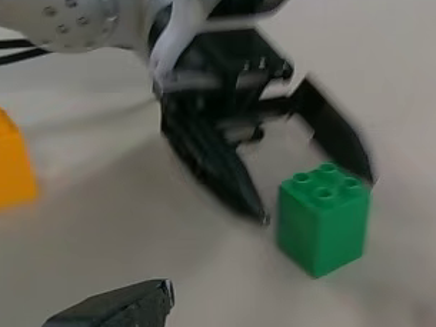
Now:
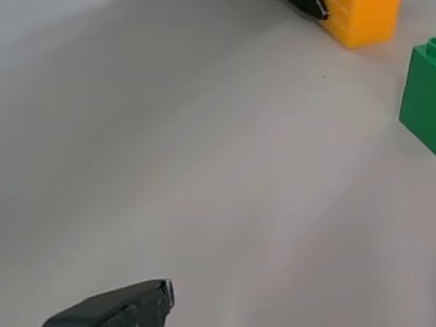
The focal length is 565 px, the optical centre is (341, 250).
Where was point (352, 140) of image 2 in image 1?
[232, 273]
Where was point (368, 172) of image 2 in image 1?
[249, 304]
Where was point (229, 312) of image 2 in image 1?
out of view
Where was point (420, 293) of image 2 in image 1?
out of view
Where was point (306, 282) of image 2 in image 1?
out of view
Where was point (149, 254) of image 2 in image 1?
out of view
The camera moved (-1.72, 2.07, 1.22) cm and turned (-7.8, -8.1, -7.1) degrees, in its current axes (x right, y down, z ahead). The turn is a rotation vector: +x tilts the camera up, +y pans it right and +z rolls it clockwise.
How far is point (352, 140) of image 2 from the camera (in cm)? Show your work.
Match in image 1: (232, 273)
Lens distortion: small
With the camera's turn undone = (232, 273) rotated by (7.8, 8.1, 7.1) degrees = (316, 188)
Parallax in y = 188 - 140 = 48 px
Pixels from centre = 188 - 250 = -62 px
Depth = (focal length × move down - pixels from centre × move ahead) / parallax = (565 × 2.07 - (-62) × 1.22) / 48 = (1169.55 - (-75.64)) / 48 = 1245.19 / 48 = 25.9 cm
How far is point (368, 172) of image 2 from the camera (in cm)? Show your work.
Match in image 1: (249, 304)
Lens distortion: small
With the camera's turn undone = (249, 304) rotated by (7.8, 8.1, 7.1) degrees = (329, 220)
Parallax in y = 220 - 172 = 48 px
Pixels from centre = 220 - 250 = -30 px
Depth = (focal length × move down - pixels from centre × move ahead) / parallax = (565 × 2.07 - (-30) × 1.22) / 48 = (1169.55 - (-36.6)) / 48 = 1206.15 / 48 = 25.1 cm
